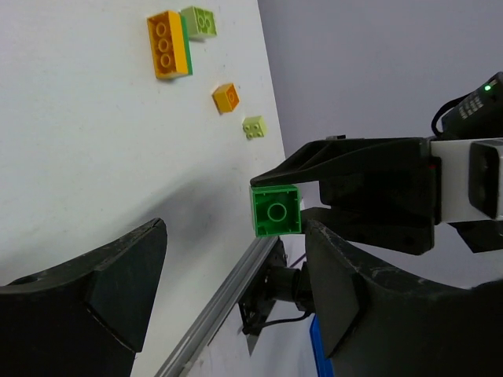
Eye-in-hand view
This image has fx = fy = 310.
the depth move for the green brick at pixel (x=275, y=203) to reach the orange lego at pixel (x=225, y=97), relative to the camera, is farther
In image terms, the vertical direction the orange lego at pixel (x=225, y=97) must move to reach the green brick at pixel (x=275, y=203) is down.
